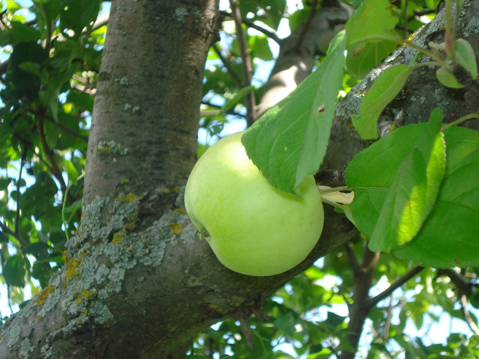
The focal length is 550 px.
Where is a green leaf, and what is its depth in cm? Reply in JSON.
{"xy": [298, 125], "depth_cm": 25.0}
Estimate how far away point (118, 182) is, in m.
0.413
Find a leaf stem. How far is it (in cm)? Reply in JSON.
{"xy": [407, 44], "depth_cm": 25.8}
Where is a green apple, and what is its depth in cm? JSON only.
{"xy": [251, 212], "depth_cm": 28.9}
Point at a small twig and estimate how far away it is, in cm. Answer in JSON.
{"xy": [19, 191], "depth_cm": 55.5}
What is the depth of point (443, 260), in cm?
27.2
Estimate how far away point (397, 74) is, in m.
0.267
